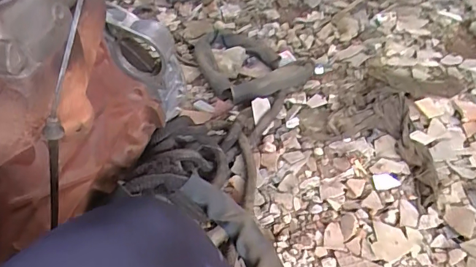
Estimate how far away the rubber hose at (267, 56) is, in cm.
130.1
